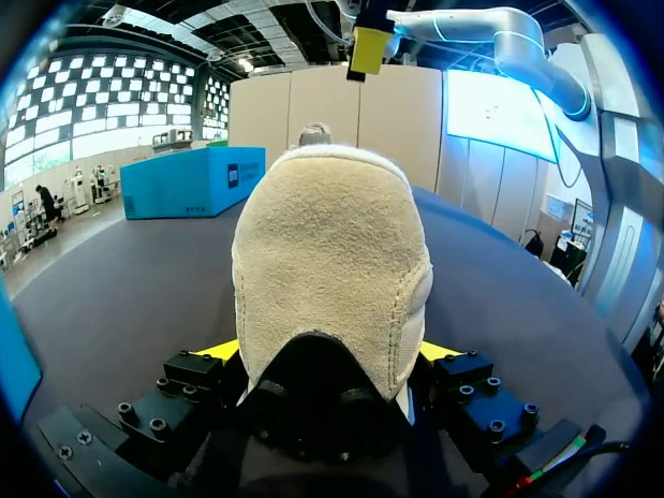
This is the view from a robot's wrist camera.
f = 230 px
Question: If I'm looking through this camera, how far away is the spot at x=500, y=240? Tell me briefly.
Answer: The camera sees the spot at x=500, y=240 at a depth of 37.2 cm.

Question: If I'm looking through this camera, how far away is the spot at x=279, y=155? Tell me briefly.
Answer: The camera sees the spot at x=279, y=155 at a depth of 235.7 cm.

Question: If I'm looking through this camera, how far away is the spot at x=277, y=88? Tell me briefly.
Answer: The camera sees the spot at x=277, y=88 at a depth of 205.1 cm.

Question: If I'm looking through this camera, how far away is the spot at x=414, y=78? Tell me briefly.
Answer: The camera sees the spot at x=414, y=78 at a depth of 164.0 cm.

Question: If I'm looking through this camera, how far away is the spot at x=422, y=289? Tell me briefly.
Answer: The camera sees the spot at x=422, y=289 at a depth of 7.9 cm.

Question: If I'm looking through this camera, how far away is the spot at x=269, y=308? Tell me briefly.
Answer: The camera sees the spot at x=269, y=308 at a depth of 7.5 cm.

